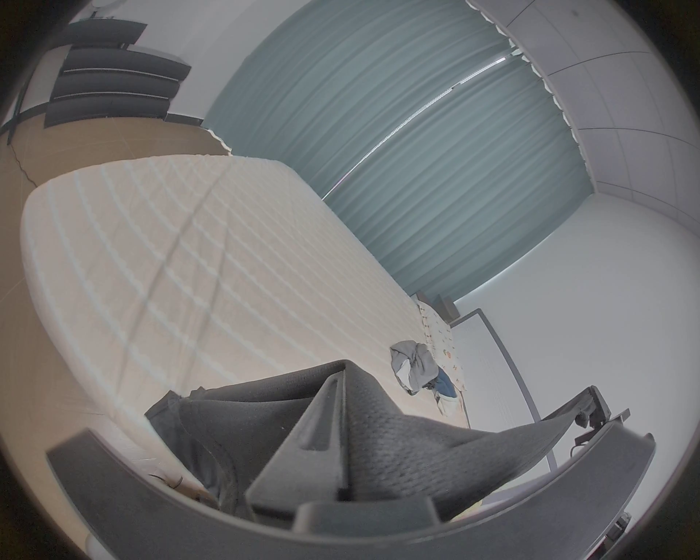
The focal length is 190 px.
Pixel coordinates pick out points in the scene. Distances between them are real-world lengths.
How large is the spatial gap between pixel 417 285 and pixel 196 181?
1.899 metres

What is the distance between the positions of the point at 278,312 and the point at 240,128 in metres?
1.997

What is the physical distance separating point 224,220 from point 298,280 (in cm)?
28.9

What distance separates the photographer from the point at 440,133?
1208mm

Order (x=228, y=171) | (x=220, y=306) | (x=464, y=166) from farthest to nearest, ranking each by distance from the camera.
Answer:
1. (x=464, y=166)
2. (x=228, y=171)
3. (x=220, y=306)

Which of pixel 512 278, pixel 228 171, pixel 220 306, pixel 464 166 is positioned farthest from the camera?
pixel 512 278

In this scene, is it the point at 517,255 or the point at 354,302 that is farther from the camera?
the point at 517,255

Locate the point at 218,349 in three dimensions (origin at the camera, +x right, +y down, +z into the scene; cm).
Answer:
(-23.9, 12.8, 29.1)

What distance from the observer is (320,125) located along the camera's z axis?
131.9cm

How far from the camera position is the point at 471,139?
1.173 meters

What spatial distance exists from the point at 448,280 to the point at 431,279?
18.5 centimetres

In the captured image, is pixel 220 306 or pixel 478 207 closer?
pixel 220 306

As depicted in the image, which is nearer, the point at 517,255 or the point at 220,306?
the point at 220,306

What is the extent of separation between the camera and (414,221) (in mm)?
1594

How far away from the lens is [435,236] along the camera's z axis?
63.87 inches

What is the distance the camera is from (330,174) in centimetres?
150.7

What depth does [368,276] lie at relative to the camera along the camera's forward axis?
3.642ft

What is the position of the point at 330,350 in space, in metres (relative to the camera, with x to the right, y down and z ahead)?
(-0.054, 0.202, 0.517)

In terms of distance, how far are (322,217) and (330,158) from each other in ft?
2.411

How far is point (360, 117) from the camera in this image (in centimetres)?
124.9

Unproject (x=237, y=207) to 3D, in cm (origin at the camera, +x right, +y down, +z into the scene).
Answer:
(-36.9, -23.6, 54.5)

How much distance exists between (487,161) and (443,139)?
0.430 m

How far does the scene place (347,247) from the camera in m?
1.140
